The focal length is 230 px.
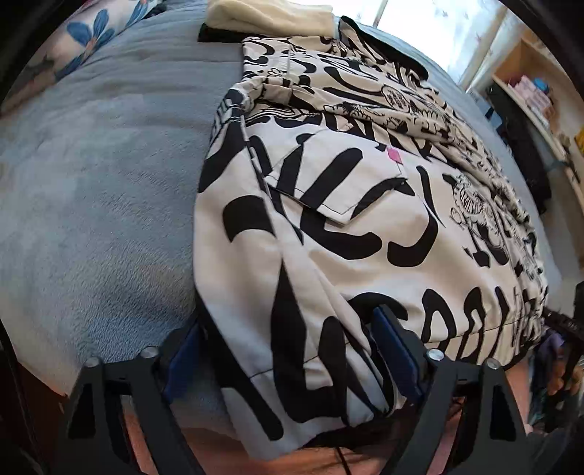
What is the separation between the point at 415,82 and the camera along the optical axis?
37.8cm

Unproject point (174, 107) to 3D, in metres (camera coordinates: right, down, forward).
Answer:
(-0.116, -0.140, 0.169)

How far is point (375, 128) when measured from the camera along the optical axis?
0.722ft

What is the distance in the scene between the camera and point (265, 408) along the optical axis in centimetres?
7.9

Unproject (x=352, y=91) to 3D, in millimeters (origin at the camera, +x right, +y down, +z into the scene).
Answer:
(80, -204, 234)

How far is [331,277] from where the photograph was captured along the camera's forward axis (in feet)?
0.369

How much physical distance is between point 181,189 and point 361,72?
353 mm

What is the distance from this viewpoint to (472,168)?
10.04 inches

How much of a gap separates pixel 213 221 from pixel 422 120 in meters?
0.296

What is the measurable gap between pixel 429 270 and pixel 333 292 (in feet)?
0.248

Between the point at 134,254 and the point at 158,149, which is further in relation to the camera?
the point at 158,149

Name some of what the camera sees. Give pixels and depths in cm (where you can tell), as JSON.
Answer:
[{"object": "cream cloth", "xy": [270, 16]}, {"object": "grey-blue blanket", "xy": [109, 182], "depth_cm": 12.0}]

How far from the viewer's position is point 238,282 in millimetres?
95

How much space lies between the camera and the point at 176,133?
15.4cm

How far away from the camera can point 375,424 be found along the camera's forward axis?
0.079m

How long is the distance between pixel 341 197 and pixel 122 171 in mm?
161

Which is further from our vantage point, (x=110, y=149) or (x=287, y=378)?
(x=110, y=149)

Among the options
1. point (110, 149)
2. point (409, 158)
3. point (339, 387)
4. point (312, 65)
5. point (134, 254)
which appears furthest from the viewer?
point (312, 65)
